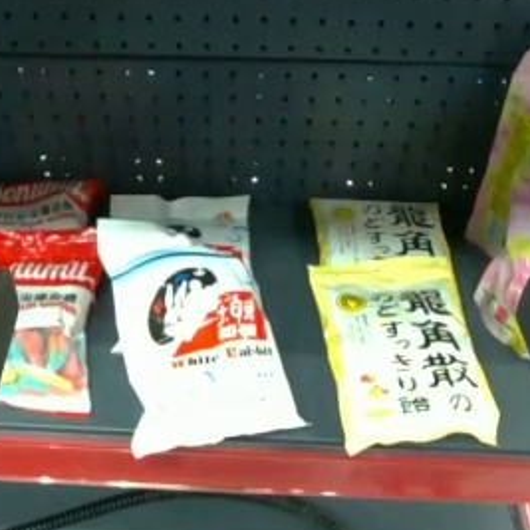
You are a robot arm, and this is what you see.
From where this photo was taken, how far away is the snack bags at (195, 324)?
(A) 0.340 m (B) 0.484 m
B
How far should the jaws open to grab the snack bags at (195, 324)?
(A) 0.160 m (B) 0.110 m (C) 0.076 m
B
